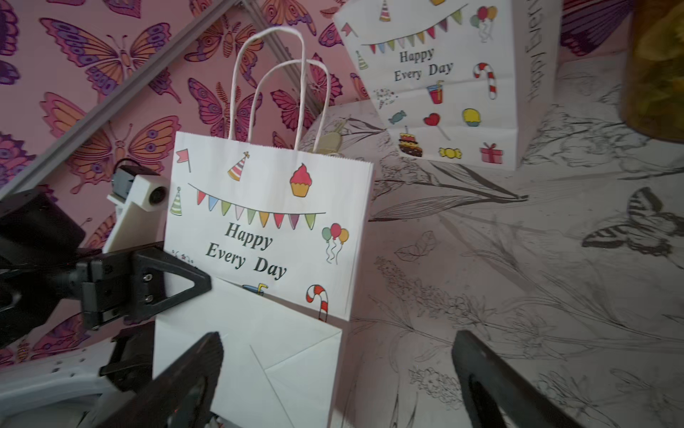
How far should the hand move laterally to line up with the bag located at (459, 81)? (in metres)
In the left-right direction, the bag located at (459, 81) is displaced from the claw by 0.156 metres right.

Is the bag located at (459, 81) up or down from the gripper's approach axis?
In gripper coordinates, pointing straight at the bag located at (459, 81) requires the gripper to move up.

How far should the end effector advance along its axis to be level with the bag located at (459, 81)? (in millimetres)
Only counting the approach direction, the bag located at (459, 81) is forward of the fingertip plane by 284 millimetres.

